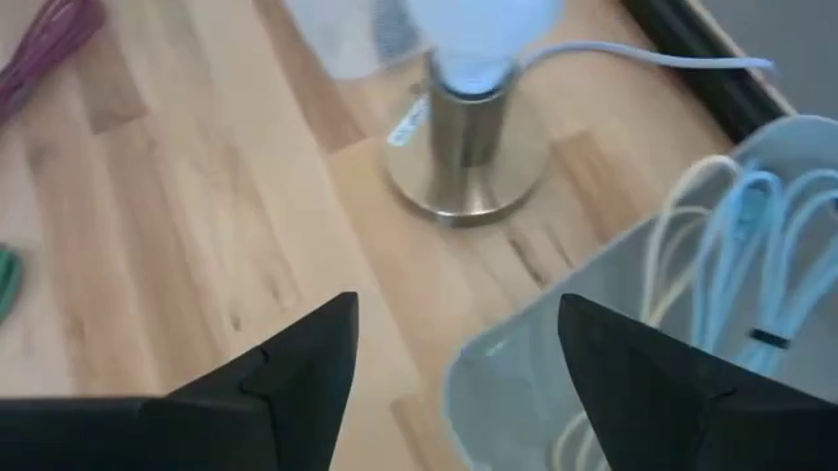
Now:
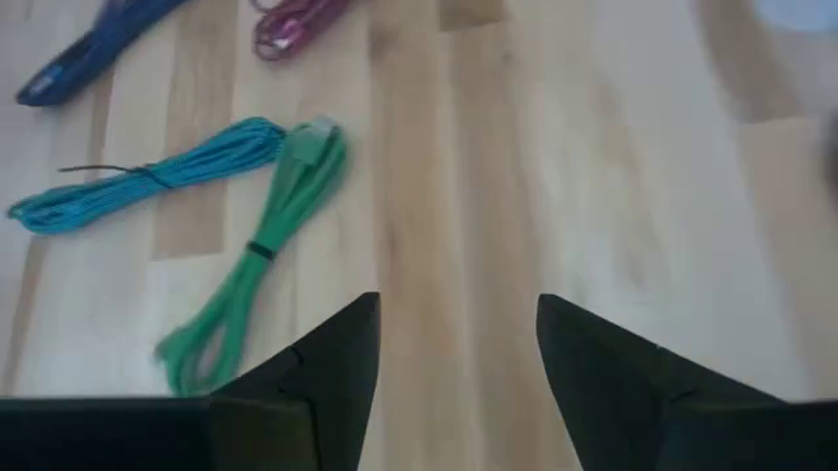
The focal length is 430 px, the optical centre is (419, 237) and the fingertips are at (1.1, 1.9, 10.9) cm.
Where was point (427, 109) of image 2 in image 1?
[91, 205]
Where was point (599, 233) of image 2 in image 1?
[243, 265]
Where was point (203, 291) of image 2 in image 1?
out of view
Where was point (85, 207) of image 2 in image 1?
out of view
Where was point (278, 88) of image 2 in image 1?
out of view
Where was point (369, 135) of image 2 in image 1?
[42, 244]
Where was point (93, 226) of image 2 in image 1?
out of view
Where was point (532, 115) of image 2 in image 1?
[179, 187]
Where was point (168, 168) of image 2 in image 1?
out of view
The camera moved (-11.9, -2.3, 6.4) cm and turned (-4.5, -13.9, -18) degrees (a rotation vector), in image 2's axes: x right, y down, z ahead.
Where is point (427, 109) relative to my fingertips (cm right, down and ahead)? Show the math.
Match in image 1: (91, 205)
Lens distortion: small
Corrected for the turn = (91, 205) rotated by (4.5, 13.9, 18) degrees = (254, 104)
Shift in x = 254 − 427 = -173 px
Pixels from centre = 254 − 419 = -165 px
Depth = (focal length × move right − pixels from centre × move ahead) ÷ shift = (430 × (-11.9) − (-165) × 6.4) ÷ (-173) = (-5117 − (-1056)) ÷ (-173) = -4061 ÷ (-173) = 23.5 cm
Right of the camera = (x − centre x) × depth ÷ focal length = (427 − 419) × 23.5 ÷ 430 = 0.4 cm
Down from the camera = (y − centre y) × depth ÷ focal length = (109 − 237) × 23.5 ÷ 430 = -7.0 cm
From the fingertips = (right, down, depth) − fingertips = (0.4, -7.0, 23.5) − (1.1, 1.9, 10.9) = (-0.7, -8.9, 12.6) cm
Between the fingers? no
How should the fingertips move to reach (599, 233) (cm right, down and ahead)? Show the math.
Match in image 1: (243, 265)
Lens distortion: small
Corrected for the turn = (243, 265) rotated by (4.5, 13.9, 18) degrees = (359, 194)
Shift in x = 359 − 599 = -240 px
Pixels from centre = 359 − 419 = -60 px
Depth = (focal length × move right − pixels from centre × move ahead) ÷ shift = (430 × (-11.9) − (-60) × 6.4) ÷ (-240) = (-5117 − (-384)) ÷ (-240) = -4733 ÷ (-240) = 19.7 cm
Right of the camera = (x − centre x) × depth ÷ focal length = (599 − 419) × 19.7 ÷ 430 = 8.2 cm
Down from the camera = (y − centre y) × depth ÷ focal length = (233 − 237) × 19.7 ÷ 430 = -0.2 cm
From the fingertips = (right, down, depth) − fingertips = (8.2, -0.2, 19.7) − (1.1, 1.9, 10.9) = (7.1, -2.1, 8.8) cm
Between the fingers? no
